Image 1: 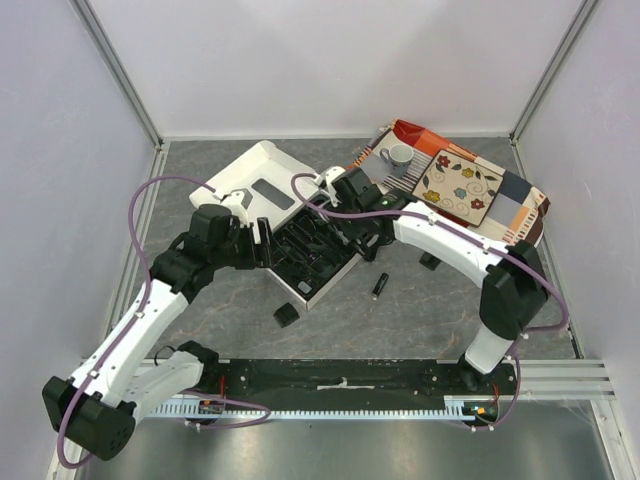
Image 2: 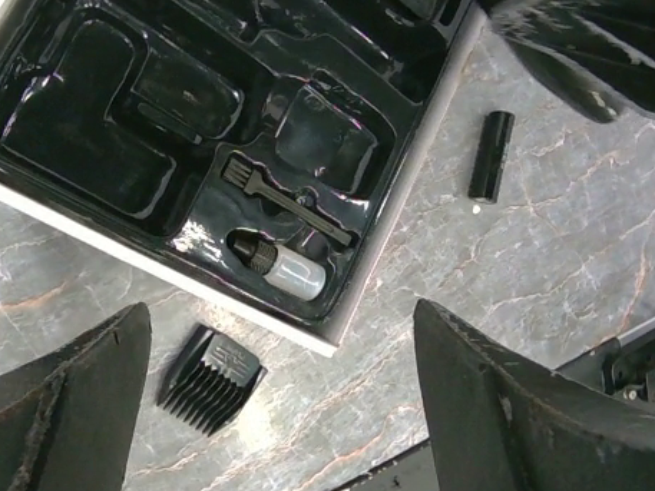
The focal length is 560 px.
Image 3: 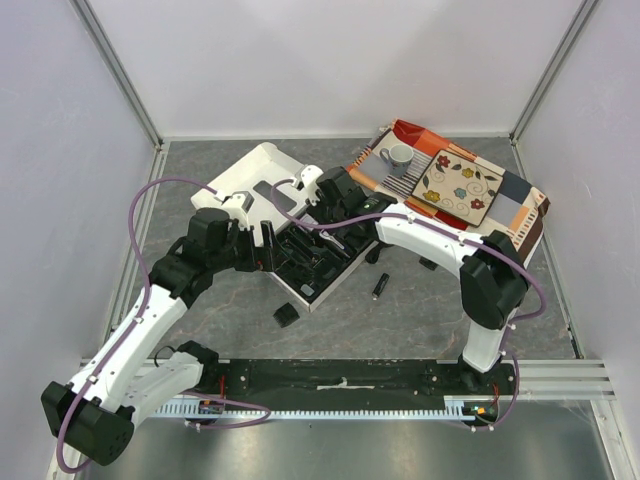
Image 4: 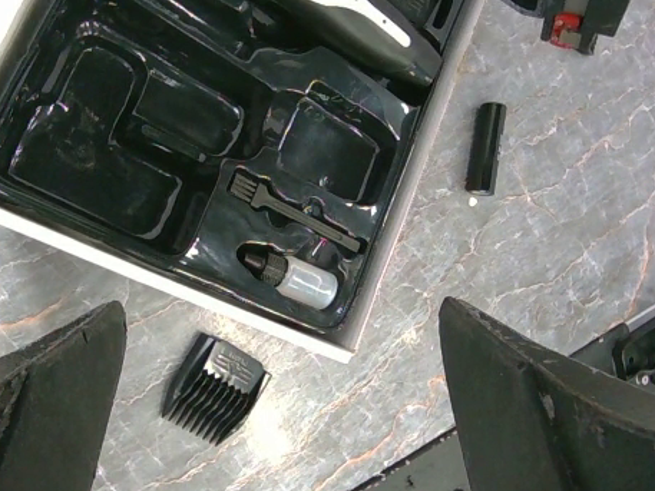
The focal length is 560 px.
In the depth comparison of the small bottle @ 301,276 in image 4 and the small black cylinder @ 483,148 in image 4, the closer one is the small bottle.
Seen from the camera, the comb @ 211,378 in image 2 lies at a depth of 31.3 cm.
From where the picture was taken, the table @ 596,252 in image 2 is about 49.1 cm away.
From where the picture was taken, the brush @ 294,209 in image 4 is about 28.9 cm away.
